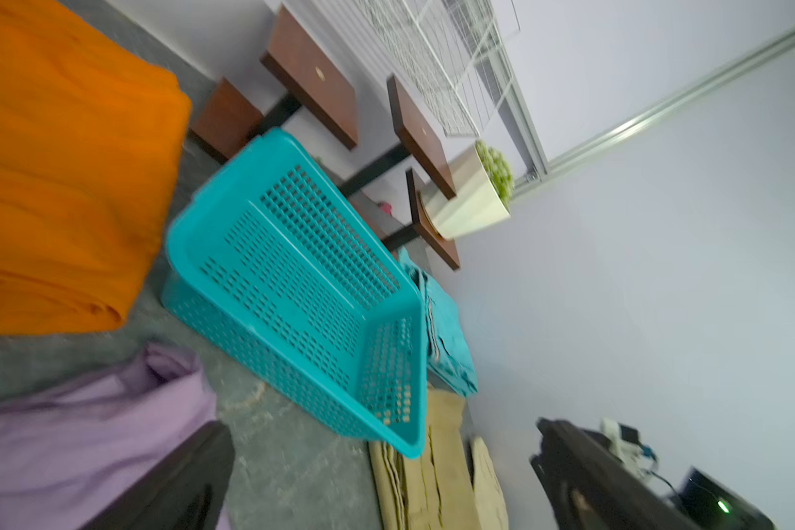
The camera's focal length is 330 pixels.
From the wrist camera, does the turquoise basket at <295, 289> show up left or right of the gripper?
left
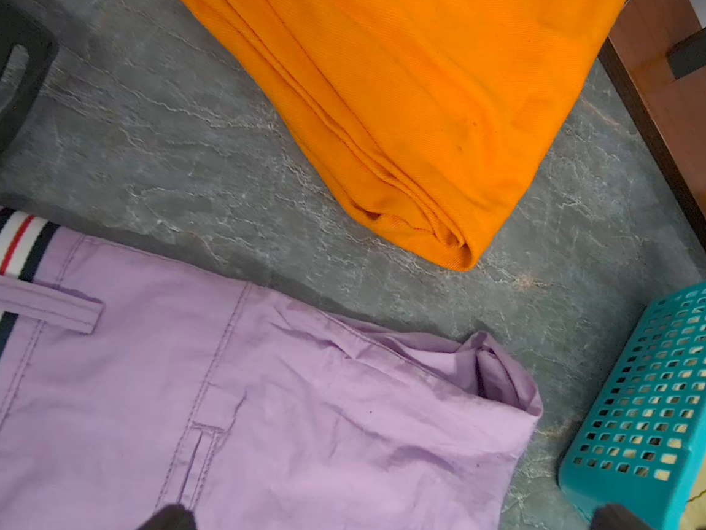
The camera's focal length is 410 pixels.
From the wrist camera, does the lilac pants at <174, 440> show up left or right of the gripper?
left
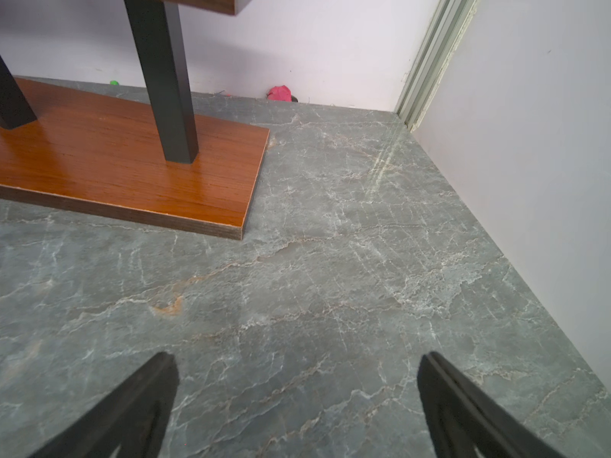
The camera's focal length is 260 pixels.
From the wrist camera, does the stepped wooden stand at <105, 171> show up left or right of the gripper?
left
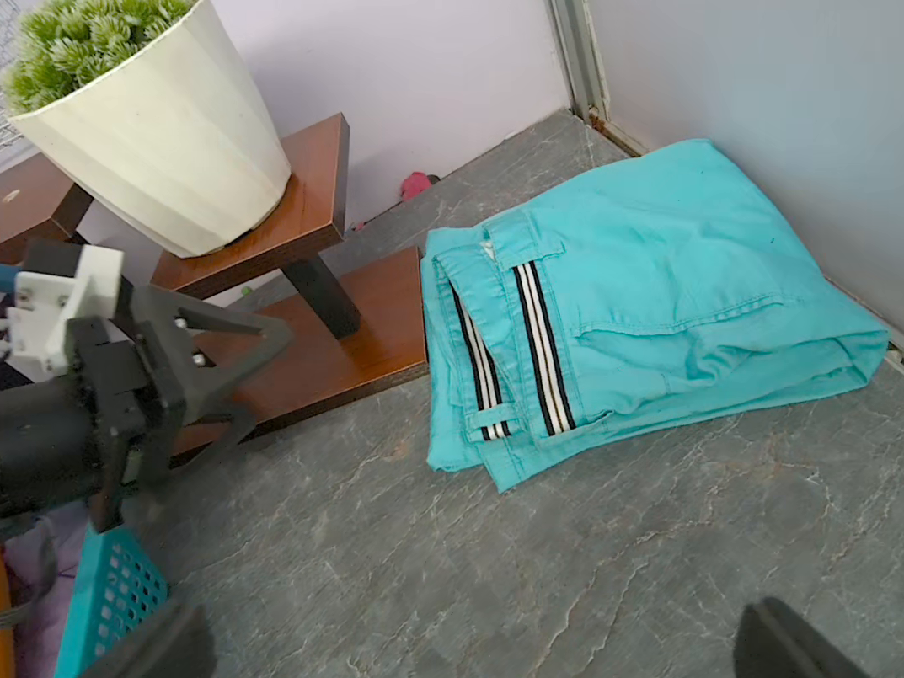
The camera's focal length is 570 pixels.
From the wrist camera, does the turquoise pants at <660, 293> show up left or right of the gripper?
right
